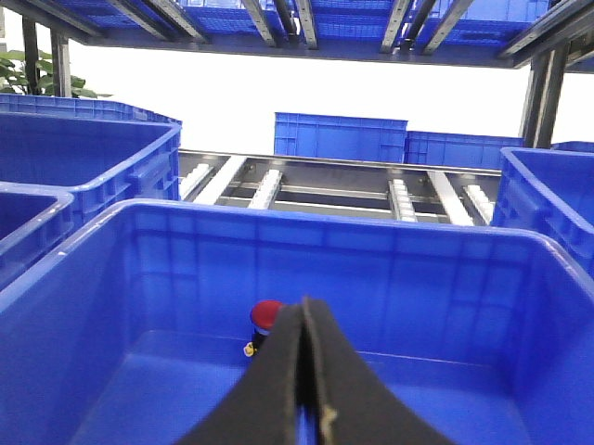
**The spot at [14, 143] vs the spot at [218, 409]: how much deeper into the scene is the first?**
approximately 0.707 m

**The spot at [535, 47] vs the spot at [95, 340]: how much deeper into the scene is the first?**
approximately 0.971 m

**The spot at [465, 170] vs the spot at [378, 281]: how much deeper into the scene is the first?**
approximately 0.548 m

